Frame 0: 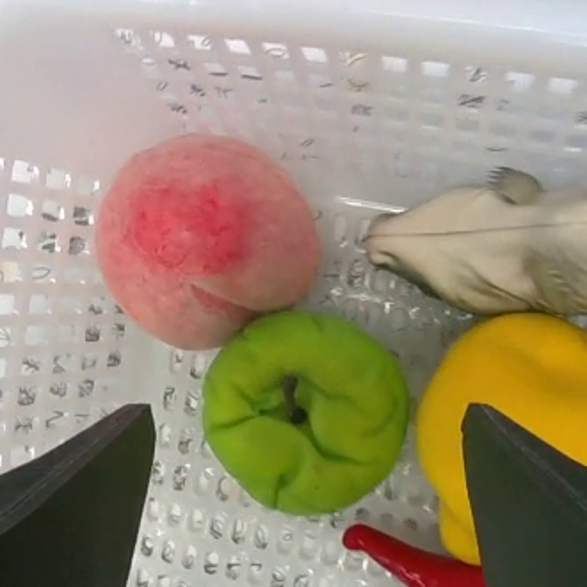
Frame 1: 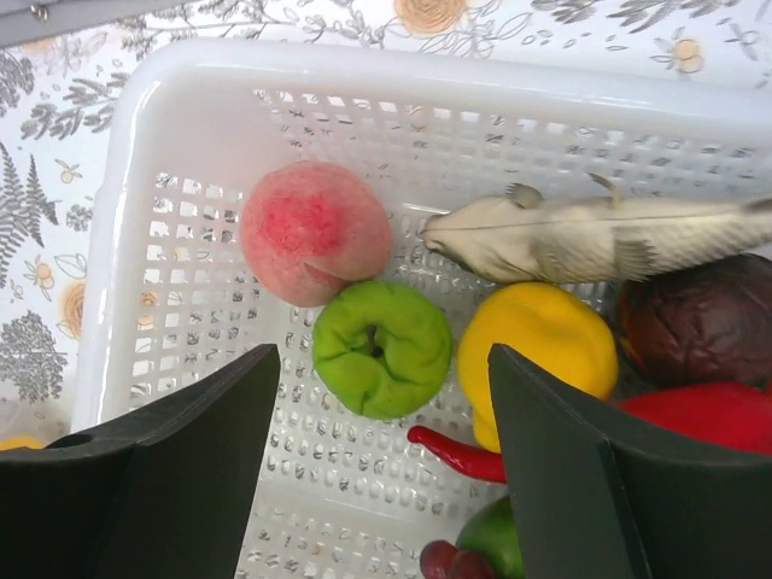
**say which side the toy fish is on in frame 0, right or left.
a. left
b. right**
b

